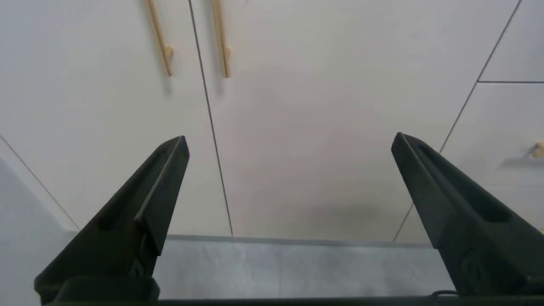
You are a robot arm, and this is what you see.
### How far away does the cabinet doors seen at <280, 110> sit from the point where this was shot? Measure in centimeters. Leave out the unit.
42.1

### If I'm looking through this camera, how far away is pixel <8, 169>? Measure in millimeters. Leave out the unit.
544

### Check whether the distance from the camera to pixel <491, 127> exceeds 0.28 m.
yes

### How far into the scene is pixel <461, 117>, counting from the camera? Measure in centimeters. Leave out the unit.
42.0

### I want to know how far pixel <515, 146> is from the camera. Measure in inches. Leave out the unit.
18.1

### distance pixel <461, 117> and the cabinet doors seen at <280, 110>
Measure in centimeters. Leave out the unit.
27.9

